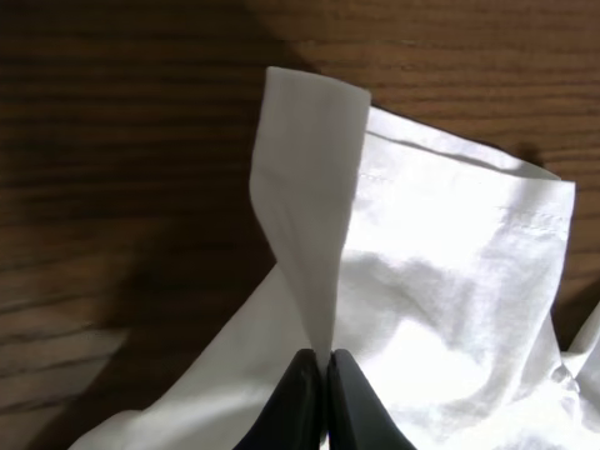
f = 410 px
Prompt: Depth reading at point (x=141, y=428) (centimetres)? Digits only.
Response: 12.5

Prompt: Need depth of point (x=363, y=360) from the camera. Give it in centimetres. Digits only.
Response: 14.0

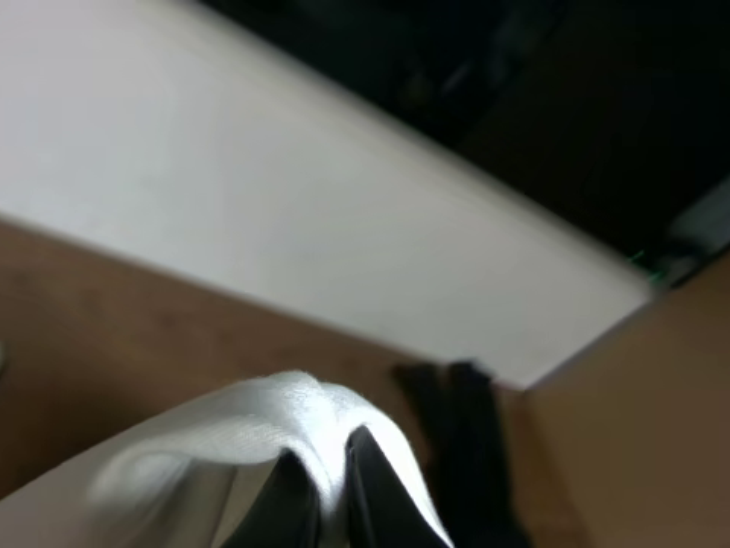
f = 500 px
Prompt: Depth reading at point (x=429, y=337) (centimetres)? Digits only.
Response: 102.5

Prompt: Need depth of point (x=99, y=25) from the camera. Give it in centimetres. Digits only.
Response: 52.6

